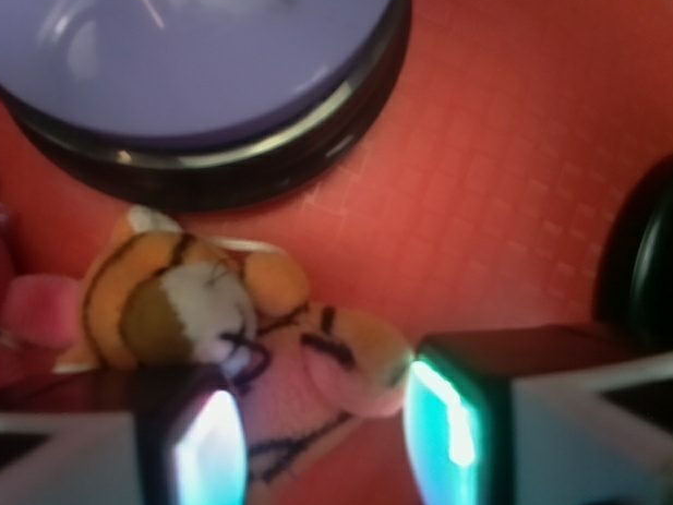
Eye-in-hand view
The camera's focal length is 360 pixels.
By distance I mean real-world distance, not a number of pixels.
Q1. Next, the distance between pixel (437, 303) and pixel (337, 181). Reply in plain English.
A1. About 1.5 in.

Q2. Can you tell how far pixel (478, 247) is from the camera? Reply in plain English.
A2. Roughly 3.5 in.

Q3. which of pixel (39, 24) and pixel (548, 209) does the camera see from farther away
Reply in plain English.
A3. Pixel (548, 209) is further.

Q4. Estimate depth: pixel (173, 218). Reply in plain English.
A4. It's 3.0 in away.

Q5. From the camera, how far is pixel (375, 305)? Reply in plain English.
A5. 3.3 in or so.

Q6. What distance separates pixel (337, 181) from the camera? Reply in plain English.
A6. Its depth is about 3.2 in.

